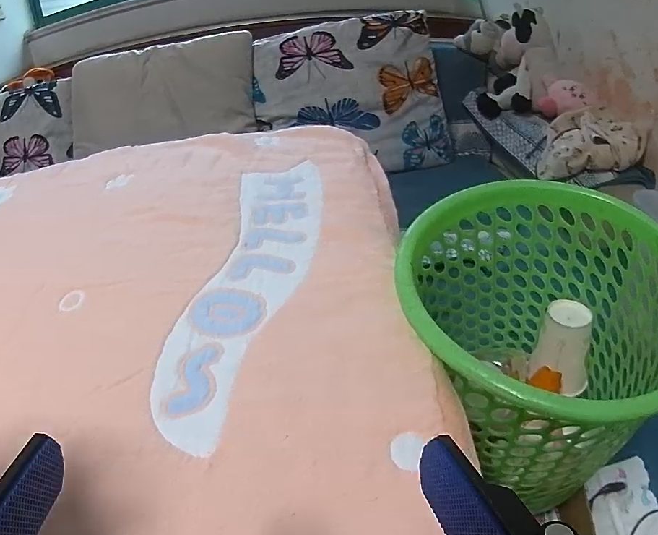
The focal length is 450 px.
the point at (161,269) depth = 14.8 inches
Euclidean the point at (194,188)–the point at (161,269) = 6.6 inches
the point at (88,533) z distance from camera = 7.0 inches
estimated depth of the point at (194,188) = 20.2 inches
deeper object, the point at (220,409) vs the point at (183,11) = the point at (183,11)
